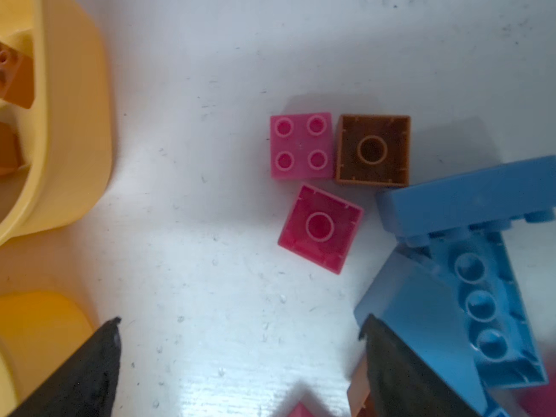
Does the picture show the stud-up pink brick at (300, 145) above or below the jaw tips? In the picture, the stud-up pink brick at (300, 145) is above the jaw tips.
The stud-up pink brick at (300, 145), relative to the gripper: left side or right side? It's right for the stud-up pink brick at (300, 145).
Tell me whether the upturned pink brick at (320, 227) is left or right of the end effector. For the upturned pink brick at (320, 227), it's right.
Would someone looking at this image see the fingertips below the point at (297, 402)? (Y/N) N.
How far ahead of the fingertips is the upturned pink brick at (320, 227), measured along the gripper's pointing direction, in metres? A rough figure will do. Around 0.05 metres forward.
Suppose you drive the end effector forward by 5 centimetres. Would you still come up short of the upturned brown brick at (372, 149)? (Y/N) Y
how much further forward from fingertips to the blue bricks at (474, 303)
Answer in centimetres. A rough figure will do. Something like 3 centimetres.
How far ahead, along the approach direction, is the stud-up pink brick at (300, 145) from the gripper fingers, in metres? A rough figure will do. 0.08 metres.
